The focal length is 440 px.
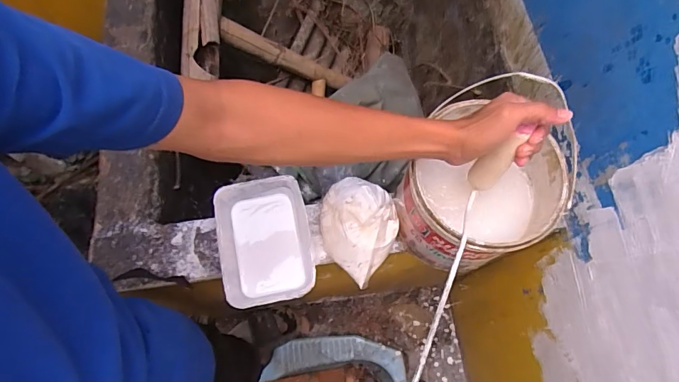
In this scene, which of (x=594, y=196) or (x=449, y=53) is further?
(x=449, y=53)

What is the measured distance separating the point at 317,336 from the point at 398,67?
80.7 cm

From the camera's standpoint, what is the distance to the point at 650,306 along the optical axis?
20.40 inches

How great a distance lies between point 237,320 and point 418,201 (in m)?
0.91

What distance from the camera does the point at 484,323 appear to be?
1046mm

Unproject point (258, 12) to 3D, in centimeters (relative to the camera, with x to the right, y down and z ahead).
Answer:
(-25.0, -54.9, 134.2)

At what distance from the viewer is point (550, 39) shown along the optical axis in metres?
0.64

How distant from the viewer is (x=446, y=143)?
1.448 feet

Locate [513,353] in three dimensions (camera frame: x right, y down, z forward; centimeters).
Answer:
(39.0, 36.6, 98.1)

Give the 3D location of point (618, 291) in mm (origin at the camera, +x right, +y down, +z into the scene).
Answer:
(365, 131, 570)

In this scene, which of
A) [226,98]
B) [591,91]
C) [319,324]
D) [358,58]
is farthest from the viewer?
[358,58]

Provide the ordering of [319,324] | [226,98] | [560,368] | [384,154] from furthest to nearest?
[319,324] > [560,368] > [384,154] > [226,98]

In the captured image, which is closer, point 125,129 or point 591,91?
point 125,129

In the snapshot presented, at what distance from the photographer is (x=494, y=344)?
1.03 metres

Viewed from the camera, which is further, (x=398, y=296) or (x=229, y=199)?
(x=398, y=296)

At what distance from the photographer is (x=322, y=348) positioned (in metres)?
1.27

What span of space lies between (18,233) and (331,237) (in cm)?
41.6

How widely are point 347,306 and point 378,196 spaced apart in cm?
72.9

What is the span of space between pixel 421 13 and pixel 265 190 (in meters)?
0.81

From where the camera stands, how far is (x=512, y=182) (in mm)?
585

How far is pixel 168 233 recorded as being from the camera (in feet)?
2.19

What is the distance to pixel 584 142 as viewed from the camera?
60.2 cm

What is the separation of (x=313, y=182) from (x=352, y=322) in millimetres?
529
